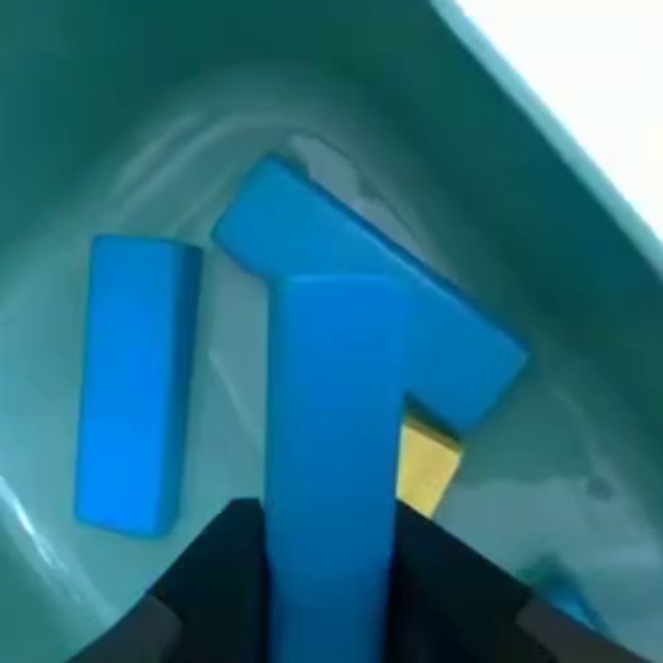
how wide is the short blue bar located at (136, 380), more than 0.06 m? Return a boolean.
False
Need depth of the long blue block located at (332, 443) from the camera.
About 8.1 cm.
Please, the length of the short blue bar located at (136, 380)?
About 7.6 cm.
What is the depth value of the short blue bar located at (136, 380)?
About 18.8 cm.
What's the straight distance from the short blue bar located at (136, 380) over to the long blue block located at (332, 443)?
About 11.3 cm.
